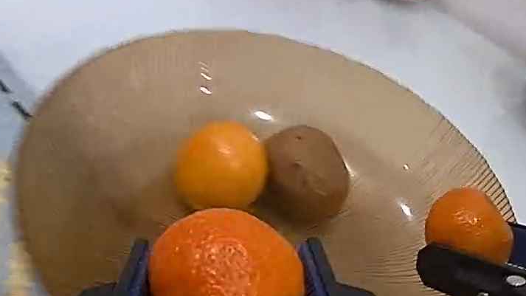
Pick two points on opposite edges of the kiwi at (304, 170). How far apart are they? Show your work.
True span ≈ 6.0 cm
Opposite edges: (290, 127), (320, 219)
Apparent span = sqrt((320 - 290)^2 + (219 - 127)^2) = 97 px
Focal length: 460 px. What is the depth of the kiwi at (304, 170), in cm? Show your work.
Depth = focal length * true span / apparent span = 460 * 6.0 / 97 = 28.5 cm
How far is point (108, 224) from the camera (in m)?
0.246
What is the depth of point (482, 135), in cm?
42.3
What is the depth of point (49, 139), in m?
0.219
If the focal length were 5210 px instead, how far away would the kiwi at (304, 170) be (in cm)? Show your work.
Depth = focal length * true span / apparent span = 5210 * 6.0 / 97 = 322.3 cm
